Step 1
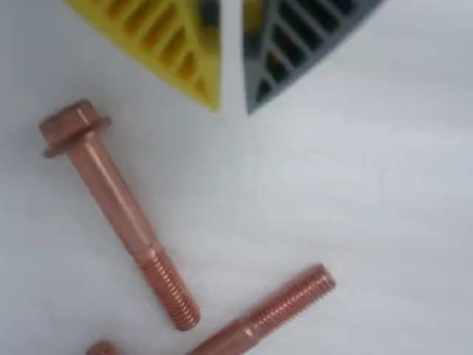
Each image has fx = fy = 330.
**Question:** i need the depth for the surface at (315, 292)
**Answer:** 16.9cm

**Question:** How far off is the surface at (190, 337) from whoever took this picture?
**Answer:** 17.0cm

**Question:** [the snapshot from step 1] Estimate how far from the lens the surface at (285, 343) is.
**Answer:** 16.9cm

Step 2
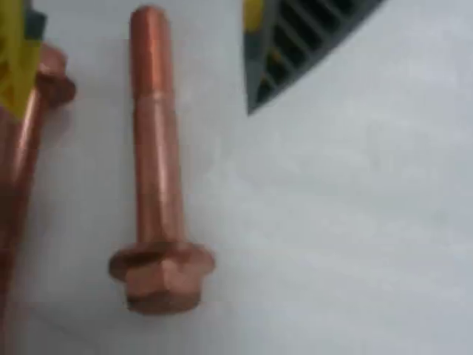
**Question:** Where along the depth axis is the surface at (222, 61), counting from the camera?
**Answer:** 17.0cm

